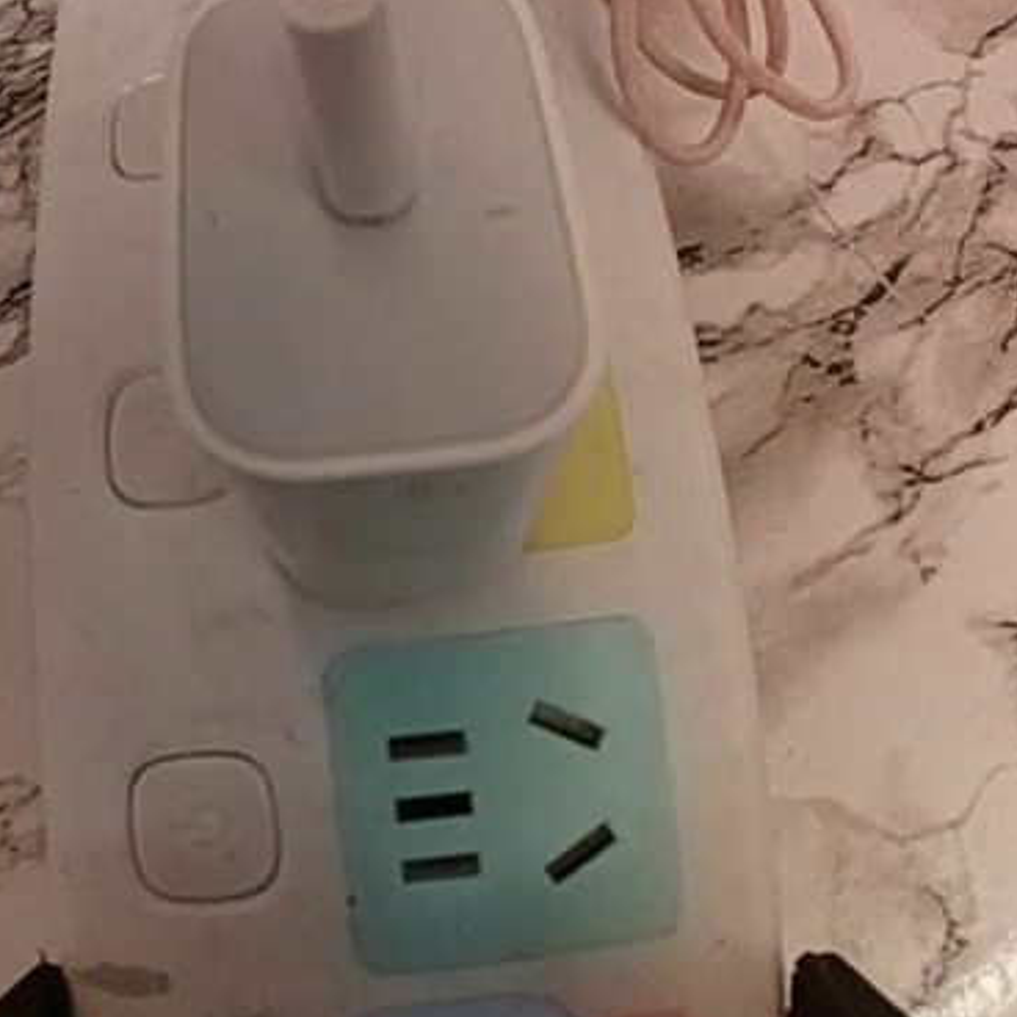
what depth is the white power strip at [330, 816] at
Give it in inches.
3.6in
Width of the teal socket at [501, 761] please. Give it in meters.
0.034m
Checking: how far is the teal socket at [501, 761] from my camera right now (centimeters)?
9.1cm
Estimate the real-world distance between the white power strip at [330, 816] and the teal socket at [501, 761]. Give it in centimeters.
1.8cm
